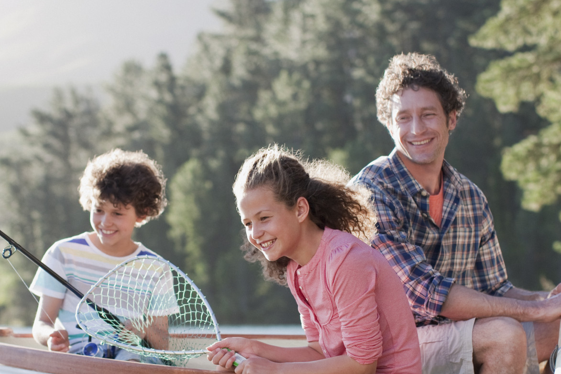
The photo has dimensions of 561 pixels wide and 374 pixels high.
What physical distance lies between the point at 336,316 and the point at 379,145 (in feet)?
104

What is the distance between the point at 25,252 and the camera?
432 cm

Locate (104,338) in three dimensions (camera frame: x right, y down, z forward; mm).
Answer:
(-723, 622, 4094)

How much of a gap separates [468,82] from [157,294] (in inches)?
1313

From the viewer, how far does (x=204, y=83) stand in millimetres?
43917

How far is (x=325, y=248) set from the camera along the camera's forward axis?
3.35m

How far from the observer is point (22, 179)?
40.8 m

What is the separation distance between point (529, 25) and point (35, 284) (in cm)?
1252

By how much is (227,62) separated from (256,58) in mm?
2149

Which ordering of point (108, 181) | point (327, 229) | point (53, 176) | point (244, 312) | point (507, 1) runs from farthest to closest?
1. point (53, 176)
2. point (244, 312)
3. point (507, 1)
4. point (108, 181)
5. point (327, 229)

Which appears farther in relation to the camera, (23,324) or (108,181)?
(23,324)

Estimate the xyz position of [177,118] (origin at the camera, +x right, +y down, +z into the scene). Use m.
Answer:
(-4.34, -2.89, 42.48)

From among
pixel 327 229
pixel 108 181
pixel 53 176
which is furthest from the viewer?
pixel 53 176

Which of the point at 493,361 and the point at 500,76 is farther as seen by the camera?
the point at 500,76

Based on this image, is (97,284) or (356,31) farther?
(356,31)

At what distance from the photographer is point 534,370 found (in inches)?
160

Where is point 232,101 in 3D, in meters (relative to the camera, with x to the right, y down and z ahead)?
(-2.00, -3.55, 42.06)

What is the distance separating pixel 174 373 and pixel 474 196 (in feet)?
4.65

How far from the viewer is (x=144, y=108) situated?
4303 cm

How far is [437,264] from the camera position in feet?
13.3

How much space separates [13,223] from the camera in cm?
3958

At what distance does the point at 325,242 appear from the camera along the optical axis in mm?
3375

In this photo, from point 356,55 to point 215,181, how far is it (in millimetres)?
7884
